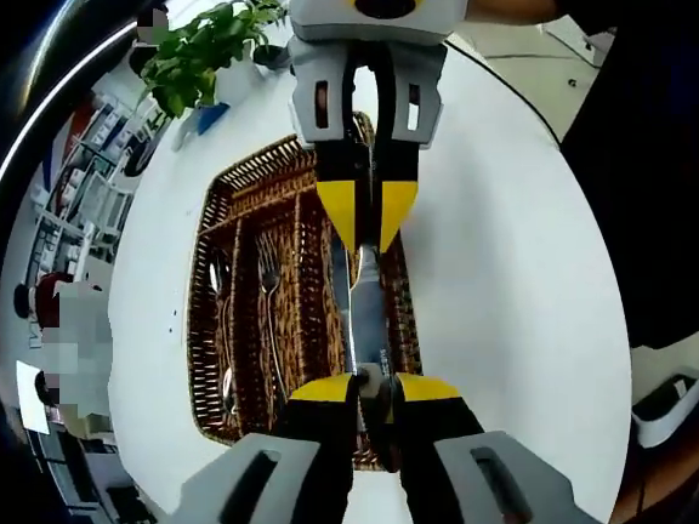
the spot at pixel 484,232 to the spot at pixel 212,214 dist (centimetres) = 34.7
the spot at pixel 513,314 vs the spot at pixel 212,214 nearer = spot at pixel 513,314
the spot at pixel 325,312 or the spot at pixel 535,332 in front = spot at pixel 535,332
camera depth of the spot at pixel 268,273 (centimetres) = 28.4
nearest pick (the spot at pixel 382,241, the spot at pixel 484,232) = spot at pixel 382,241
